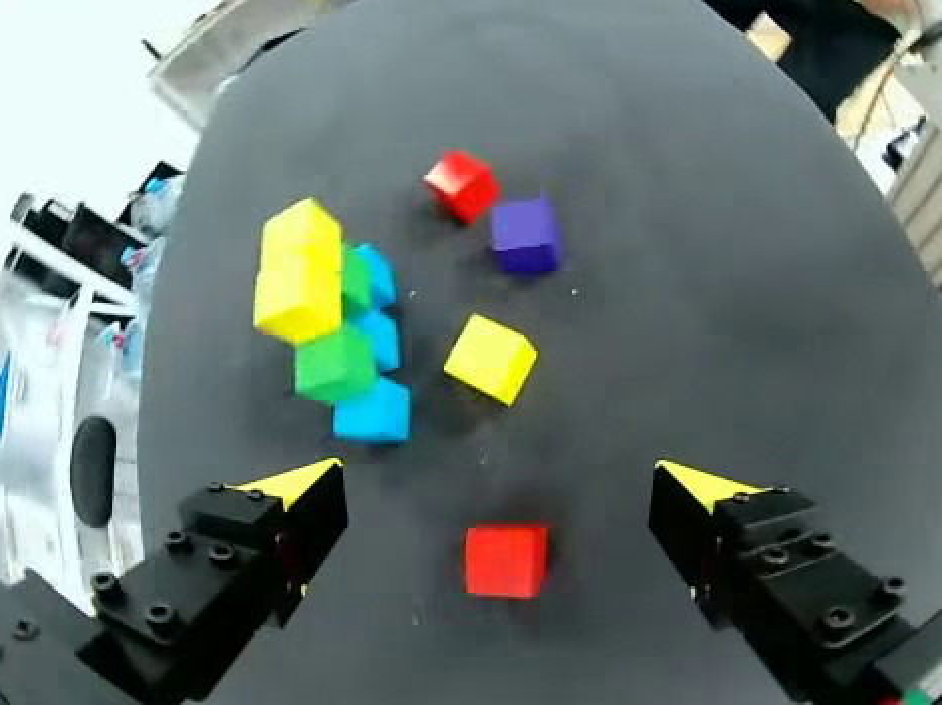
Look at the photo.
which way does the loose yellow cube near column 491, row 356 move in the image to get to the purple cube near column 527, row 233, up or down?
Answer:
up
Estimate the width of the purple cube near column 527, row 233: is it below 0.5 in?
Answer:
no
